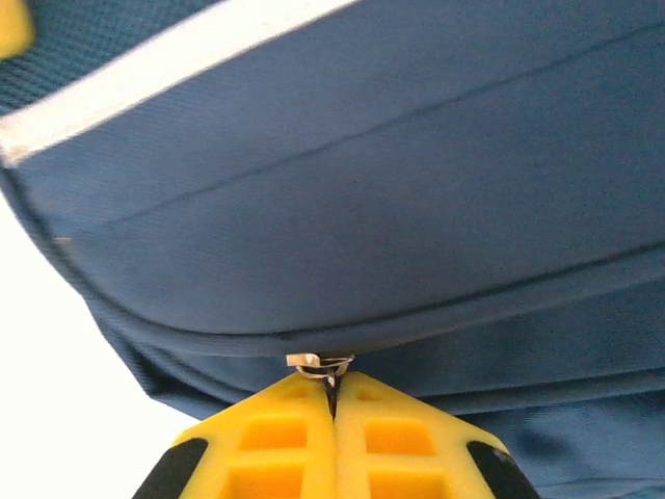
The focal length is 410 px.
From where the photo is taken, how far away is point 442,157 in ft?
0.24

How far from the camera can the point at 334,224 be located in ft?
0.27

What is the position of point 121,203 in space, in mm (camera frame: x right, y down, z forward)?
(-45, -10, 87)

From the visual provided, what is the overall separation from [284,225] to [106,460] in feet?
0.59

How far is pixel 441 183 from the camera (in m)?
0.08

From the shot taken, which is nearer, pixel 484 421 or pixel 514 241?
pixel 514 241

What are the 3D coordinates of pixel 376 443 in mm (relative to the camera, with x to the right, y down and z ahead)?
(8, 34, 71)

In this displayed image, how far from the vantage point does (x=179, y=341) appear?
0.10 m

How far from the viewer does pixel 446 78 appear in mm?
68

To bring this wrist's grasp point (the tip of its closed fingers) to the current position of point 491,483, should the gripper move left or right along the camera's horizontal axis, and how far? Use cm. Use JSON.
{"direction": "right", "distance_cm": 2.0}

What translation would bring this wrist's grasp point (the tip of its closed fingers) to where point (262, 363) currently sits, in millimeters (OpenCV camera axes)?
(-20, -3, 17)

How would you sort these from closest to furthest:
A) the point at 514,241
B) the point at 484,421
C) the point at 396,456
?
the point at 396,456 → the point at 514,241 → the point at 484,421

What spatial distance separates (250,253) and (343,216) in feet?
0.07

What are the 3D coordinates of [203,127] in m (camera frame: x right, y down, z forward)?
(-0.024, -0.023, 0.077)

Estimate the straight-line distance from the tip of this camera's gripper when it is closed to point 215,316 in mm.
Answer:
34

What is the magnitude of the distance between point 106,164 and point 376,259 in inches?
2.32

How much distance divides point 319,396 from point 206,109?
58 mm

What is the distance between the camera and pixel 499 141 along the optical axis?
0.07m

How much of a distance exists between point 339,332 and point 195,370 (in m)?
0.05

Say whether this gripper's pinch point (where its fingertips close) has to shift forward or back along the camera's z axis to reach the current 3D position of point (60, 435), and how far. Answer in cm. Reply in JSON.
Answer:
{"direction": "forward", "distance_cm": 9.7}

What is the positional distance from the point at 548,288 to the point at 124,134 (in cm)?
9.0

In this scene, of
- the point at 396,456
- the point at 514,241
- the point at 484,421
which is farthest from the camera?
the point at 484,421

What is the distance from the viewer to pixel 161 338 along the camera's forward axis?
0.10 metres

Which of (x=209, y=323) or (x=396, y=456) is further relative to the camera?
(x=209, y=323)

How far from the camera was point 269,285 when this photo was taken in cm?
9.1

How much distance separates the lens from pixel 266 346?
0.314 feet
